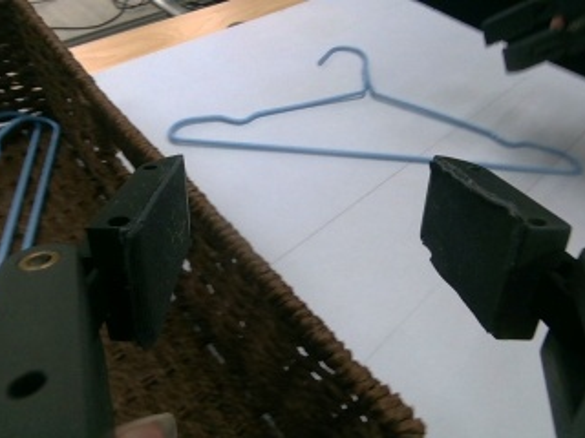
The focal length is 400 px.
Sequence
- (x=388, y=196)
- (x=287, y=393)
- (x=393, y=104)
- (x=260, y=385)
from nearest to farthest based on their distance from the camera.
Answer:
(x=287, y=393) < (x=260, y=385) < (x=388, y=196) < (x=393, y=104)

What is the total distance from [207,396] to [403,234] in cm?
18.9

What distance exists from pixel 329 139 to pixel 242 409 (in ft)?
0.831

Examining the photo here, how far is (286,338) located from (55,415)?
113mm

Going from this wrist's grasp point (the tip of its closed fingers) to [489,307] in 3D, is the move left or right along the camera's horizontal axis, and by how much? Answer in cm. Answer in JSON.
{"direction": "right", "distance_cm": 4.1}

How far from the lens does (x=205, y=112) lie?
390 mm

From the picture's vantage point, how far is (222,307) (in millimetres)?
193

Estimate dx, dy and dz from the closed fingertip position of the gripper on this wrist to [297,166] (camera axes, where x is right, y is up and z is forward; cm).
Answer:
(0.2, 4.2, 24.7)

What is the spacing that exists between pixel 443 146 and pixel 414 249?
137mm

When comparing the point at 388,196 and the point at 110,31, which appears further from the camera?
the point at 110,31

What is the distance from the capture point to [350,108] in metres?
0.418

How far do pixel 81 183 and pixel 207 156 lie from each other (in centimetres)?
10.5

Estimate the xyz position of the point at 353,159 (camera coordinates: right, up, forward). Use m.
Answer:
(0.056, 0.055, 0.368)

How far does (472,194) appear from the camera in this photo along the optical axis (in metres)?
0.092

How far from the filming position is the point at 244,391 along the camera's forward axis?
0.750 feet

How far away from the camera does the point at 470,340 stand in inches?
10.54

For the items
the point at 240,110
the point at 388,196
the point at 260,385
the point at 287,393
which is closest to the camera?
the point at 287,393

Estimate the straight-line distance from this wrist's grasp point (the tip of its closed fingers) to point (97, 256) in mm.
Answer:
52

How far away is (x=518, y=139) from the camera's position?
414 mm

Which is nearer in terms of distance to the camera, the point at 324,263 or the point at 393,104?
the point at 324,263

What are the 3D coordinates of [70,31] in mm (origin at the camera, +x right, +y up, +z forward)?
(-923, 779, 1613)

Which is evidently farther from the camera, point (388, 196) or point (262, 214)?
point (388, 196)

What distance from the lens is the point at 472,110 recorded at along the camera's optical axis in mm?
439

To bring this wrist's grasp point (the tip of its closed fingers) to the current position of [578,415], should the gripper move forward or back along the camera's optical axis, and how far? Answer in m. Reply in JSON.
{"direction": "back", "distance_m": 0.045}

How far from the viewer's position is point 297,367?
158 mm

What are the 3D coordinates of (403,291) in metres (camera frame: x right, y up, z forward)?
(0.079, -0.052, 0.286)

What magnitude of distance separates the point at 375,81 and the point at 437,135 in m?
0.104
